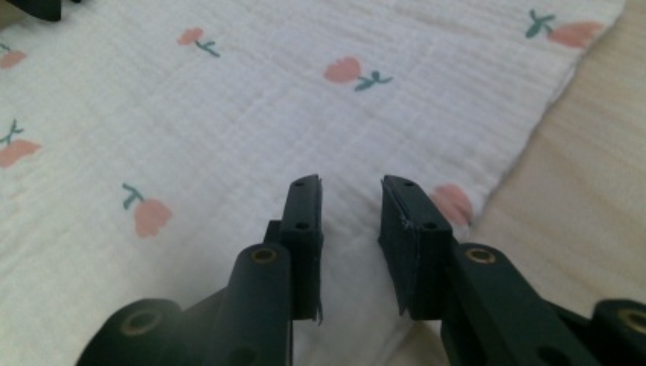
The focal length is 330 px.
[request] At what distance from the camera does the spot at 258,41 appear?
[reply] approx. 16.8 centimetres
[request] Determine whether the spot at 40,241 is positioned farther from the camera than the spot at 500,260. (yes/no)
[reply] yes
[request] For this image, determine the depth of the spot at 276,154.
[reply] approx. 13.4 centimetres
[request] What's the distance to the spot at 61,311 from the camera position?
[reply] approx. 9.8 centimetres
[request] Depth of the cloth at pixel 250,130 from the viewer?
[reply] approx. 14.2 centimetres
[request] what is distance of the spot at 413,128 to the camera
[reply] approx. 13.1 centimetres
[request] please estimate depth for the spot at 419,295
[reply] approx. 7.3 centimetres
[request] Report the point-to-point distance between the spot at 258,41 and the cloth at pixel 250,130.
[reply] approx. 5.6 centimetres
